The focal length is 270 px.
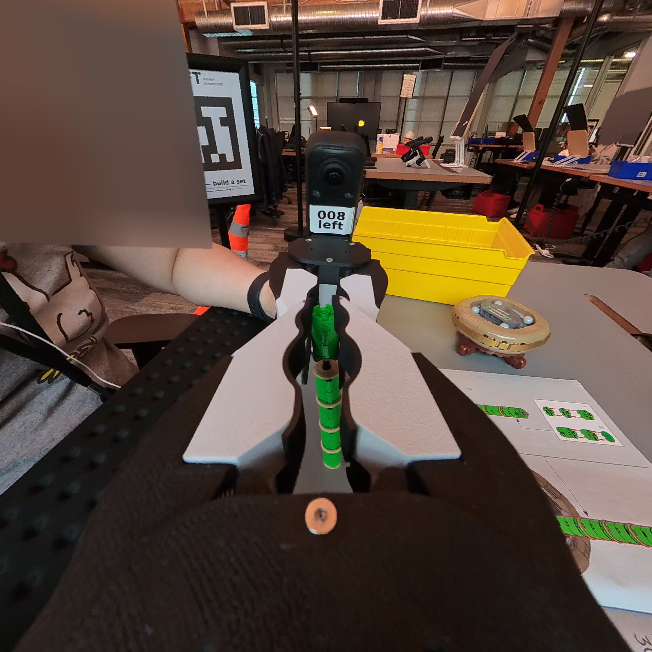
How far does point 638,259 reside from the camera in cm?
205.7

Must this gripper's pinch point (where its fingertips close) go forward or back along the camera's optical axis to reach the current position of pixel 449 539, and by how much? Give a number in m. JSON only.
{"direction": "back", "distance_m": 0.106}

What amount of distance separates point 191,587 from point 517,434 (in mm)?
294

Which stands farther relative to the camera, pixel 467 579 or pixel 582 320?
pixel 582 320

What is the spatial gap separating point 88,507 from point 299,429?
0.668ft

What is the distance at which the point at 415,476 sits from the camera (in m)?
0.061

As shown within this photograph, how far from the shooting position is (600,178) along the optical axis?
2080 millimetres

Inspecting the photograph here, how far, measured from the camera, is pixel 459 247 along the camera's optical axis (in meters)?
0.388

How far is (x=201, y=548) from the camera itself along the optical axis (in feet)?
0.151

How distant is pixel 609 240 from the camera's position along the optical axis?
7.705ft

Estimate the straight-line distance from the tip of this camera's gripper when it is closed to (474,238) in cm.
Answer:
52.8

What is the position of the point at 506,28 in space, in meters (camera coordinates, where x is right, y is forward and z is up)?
(3.221, 4.882, 5.306)

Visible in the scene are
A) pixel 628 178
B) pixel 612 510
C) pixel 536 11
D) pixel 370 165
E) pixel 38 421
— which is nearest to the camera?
pixel 612 510

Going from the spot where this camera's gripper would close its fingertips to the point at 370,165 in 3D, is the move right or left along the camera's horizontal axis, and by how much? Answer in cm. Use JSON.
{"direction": "right", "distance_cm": 28.5}

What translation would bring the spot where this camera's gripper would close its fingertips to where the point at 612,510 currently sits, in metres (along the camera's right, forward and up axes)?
(0.205, 0.041, -0.144)

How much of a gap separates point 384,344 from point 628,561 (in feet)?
0.739

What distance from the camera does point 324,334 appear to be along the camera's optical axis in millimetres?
149

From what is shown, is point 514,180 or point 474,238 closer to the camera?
point 474,238

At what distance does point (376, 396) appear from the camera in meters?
0.079

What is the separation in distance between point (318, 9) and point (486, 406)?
697.4 cm

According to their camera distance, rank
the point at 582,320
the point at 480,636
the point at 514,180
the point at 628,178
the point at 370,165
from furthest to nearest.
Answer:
the point at 514,180, the point at 628,178, the point at 370,165, the point at 582,320, the point at 480,636

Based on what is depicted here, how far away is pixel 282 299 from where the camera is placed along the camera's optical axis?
0.597ft

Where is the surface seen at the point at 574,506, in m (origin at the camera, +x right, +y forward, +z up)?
(0.177, 0.196, -0.129)

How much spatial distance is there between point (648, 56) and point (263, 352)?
8.322 meters

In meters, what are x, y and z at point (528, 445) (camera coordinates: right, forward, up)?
(0.180, 0.243, -0.106)

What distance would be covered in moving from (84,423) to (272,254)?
2534 mm

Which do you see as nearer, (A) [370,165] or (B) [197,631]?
(B) [197,631]
